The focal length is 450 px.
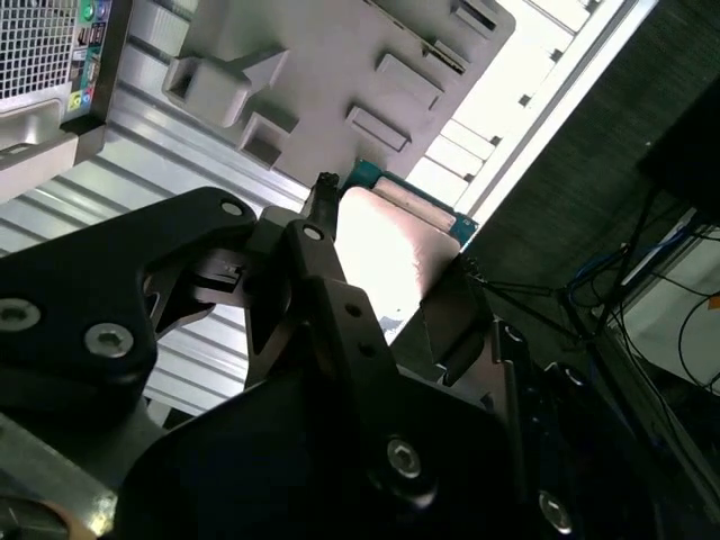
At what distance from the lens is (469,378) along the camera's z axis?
11.2 centimetres

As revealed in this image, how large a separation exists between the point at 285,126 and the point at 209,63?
12.9cm

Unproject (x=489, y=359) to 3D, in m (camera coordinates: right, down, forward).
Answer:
(0.032, 0.022, 0.108)

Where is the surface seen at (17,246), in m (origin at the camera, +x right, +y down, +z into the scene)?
(-0.370, -0.023, 0.479)

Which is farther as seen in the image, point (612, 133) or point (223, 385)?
point (612, 133)

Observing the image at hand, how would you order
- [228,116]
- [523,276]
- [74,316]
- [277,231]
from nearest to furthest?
[74,316] → [277,231] → [228,116] → [523,276]

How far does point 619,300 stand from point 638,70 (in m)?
0.585

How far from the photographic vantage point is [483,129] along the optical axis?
0.389m

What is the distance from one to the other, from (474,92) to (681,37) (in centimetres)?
103.4

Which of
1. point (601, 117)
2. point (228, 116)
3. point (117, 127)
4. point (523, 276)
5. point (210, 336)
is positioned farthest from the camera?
point (523, 276)

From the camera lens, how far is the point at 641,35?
1051mm

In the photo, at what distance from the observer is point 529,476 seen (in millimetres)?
70

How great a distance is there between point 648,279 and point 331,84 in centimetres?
124.0

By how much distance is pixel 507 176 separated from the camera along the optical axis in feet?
1.340

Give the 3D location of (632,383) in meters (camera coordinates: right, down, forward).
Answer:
(0.640, 0.269, 1.030)

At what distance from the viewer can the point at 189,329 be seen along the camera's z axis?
524 mm

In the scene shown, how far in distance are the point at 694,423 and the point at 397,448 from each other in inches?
81.29

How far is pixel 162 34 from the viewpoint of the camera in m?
0.363

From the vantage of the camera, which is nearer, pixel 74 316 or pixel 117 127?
pixel 74 316

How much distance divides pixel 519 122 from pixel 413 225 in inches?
11.65

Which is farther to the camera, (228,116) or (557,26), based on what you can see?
(557,26)

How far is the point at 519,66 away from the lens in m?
0.361

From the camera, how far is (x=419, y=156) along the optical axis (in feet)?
1.304
